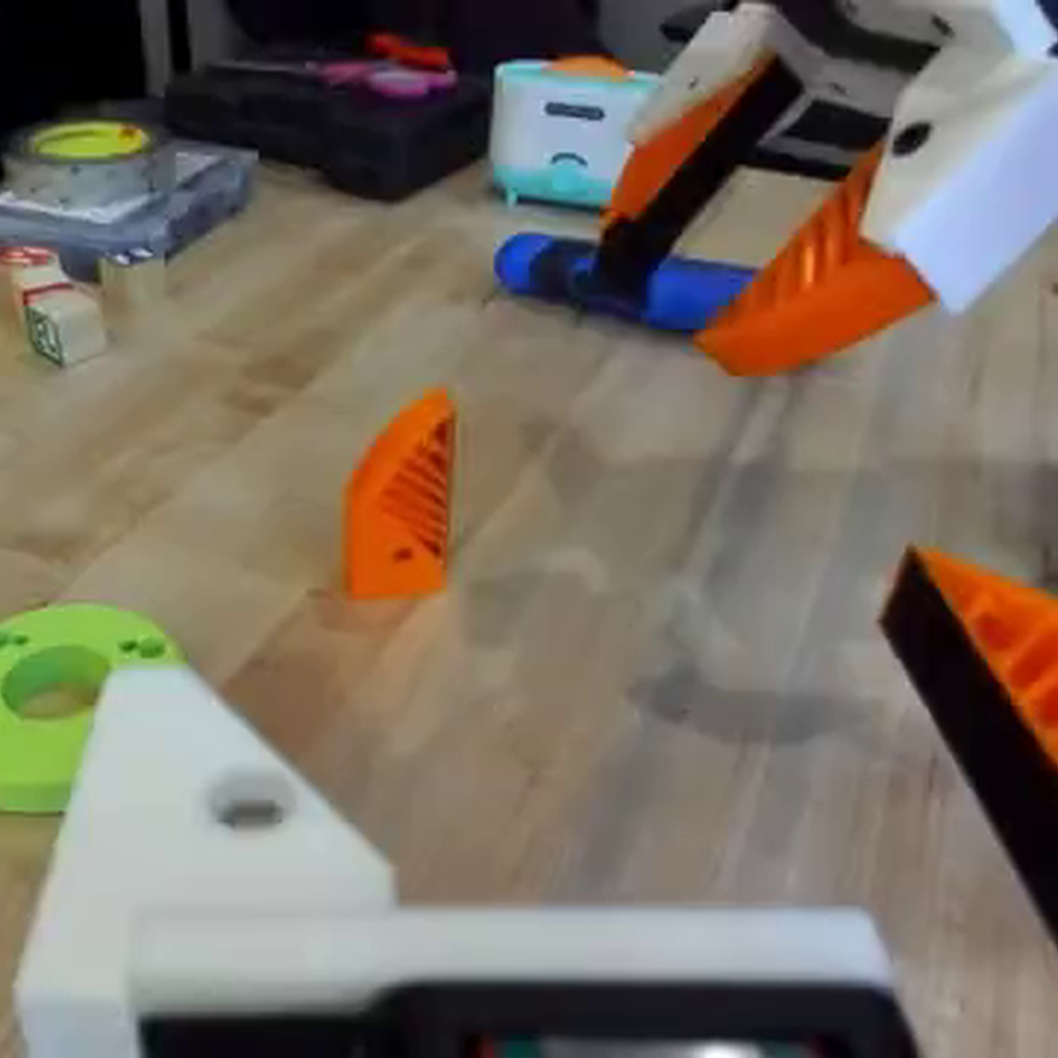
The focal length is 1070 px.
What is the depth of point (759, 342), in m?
0.28
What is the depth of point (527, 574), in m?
0.46
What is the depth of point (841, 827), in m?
0.36
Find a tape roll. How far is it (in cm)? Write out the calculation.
Pixel: (89, 163)
Edge pixels: (7, 170), (171, 156)
Apparent span = sqrt((171 - 7)^2 + (170 - 156)^2) = 165 px
Physical span ≈ 10.7 cm
Distance from the camera = focal length * physical span / apparent span = 1070 * 10.7 / 165 = 69.4 cm
